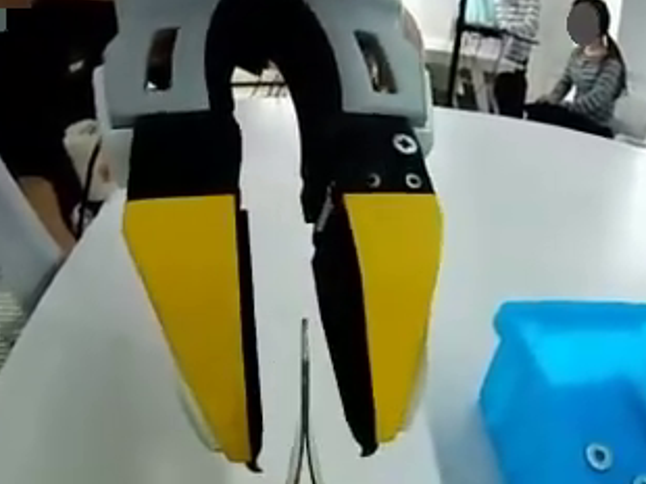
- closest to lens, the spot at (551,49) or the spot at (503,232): the spot at (503,232)
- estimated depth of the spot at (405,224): 8.6 cm
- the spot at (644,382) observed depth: 19.1 cm
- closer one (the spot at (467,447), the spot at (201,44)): the spot at (201,44)
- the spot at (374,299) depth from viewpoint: 8.0 cm
